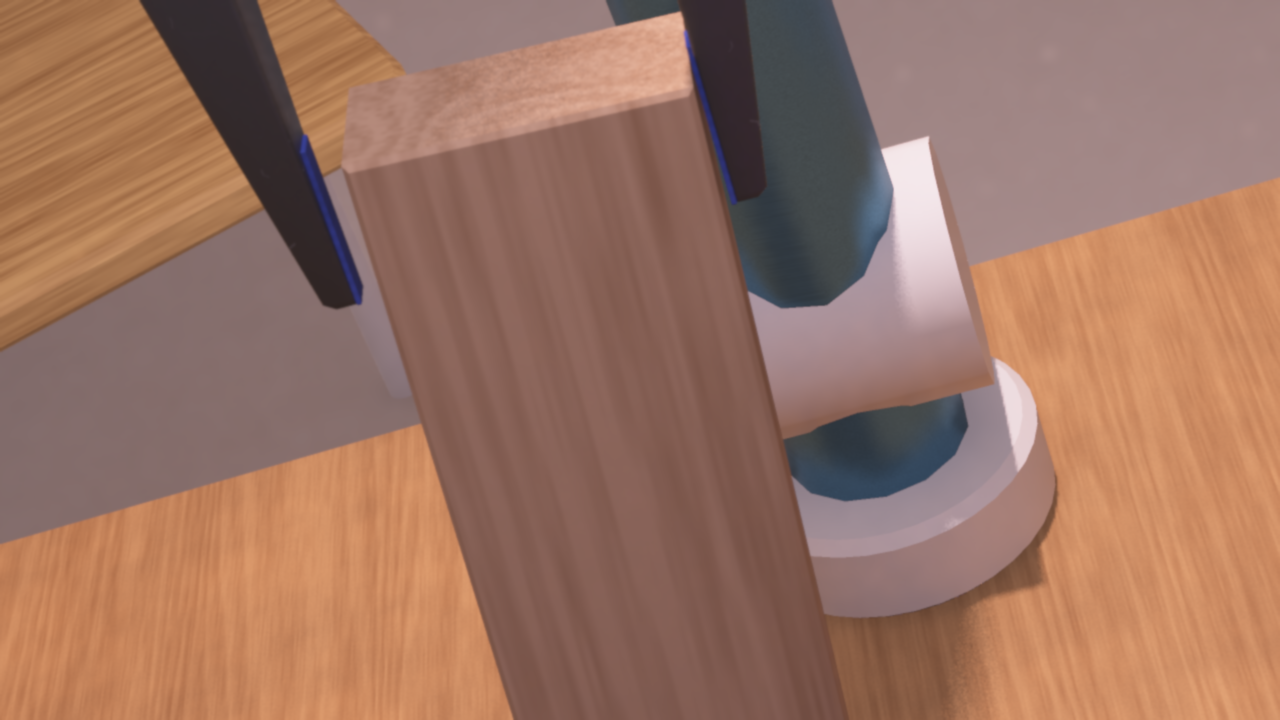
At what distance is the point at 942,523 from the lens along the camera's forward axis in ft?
2.98

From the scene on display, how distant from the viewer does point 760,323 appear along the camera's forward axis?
2.876 feet

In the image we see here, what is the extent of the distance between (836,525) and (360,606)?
19.4 centimetres

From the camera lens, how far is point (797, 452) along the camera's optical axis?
0.93m

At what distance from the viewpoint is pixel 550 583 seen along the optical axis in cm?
48.3

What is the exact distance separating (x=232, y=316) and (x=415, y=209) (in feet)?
6.76

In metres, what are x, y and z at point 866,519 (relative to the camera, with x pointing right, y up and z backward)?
(0.073, -0.051, -0.917)

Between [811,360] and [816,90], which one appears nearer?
[816,90]

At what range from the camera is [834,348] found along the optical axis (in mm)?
877

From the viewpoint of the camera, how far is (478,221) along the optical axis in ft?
1.47

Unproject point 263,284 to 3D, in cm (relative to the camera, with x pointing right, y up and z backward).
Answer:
(-33.0, 6.6, -250.9)

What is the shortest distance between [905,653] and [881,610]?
0.02 m

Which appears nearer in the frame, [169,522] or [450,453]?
[450,453]

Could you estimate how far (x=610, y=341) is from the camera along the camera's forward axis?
0.46 metres

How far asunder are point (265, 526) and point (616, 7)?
338 mm

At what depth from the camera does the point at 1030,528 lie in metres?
0.93

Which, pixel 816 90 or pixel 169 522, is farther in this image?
pixel 169 522

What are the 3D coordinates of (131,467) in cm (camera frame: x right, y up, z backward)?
(-41.8, -8.8, -235.0)

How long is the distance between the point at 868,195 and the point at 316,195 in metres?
0.42

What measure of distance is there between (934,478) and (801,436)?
45mm

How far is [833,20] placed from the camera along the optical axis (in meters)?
0.83

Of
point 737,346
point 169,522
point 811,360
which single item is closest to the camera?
point 737,346

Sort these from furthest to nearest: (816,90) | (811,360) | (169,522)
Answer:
(169,522), (811,360), (816,90)
